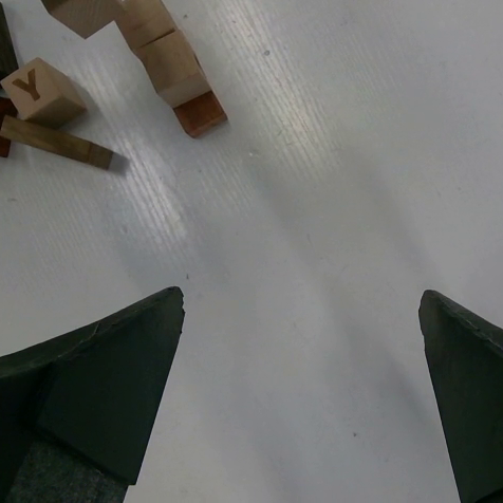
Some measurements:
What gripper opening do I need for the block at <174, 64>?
3.1 cm or so.
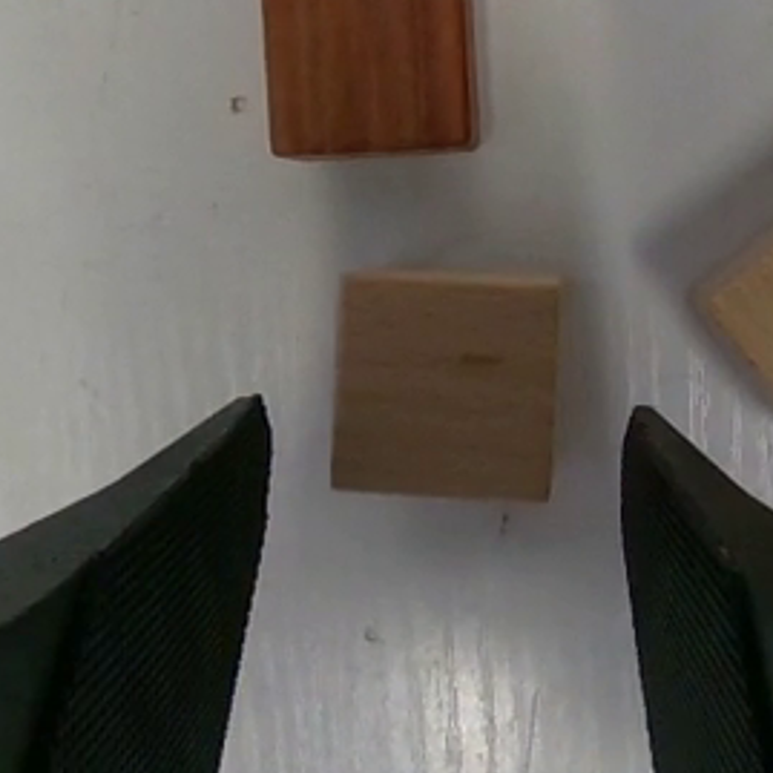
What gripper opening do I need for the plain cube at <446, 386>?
2.9 cm or so.
